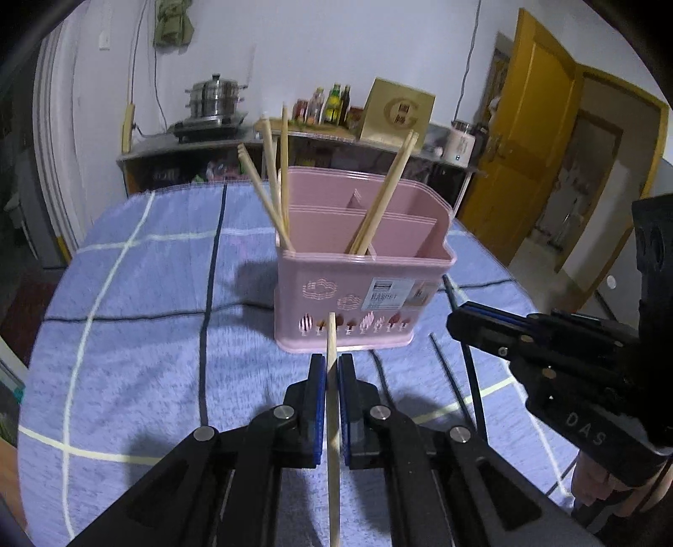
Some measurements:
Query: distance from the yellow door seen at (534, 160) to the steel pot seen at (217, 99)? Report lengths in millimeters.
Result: 1885 millimeters
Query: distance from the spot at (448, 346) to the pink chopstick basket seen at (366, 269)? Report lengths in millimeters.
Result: 158 millimeters
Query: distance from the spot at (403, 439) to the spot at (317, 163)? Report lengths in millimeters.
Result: 1478 millimeters
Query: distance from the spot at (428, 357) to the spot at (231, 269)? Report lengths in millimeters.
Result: 253 millimeters
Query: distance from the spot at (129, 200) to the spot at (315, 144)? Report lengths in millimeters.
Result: 1112 millimeters
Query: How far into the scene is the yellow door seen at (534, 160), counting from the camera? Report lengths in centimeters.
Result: 114.8 centimeters
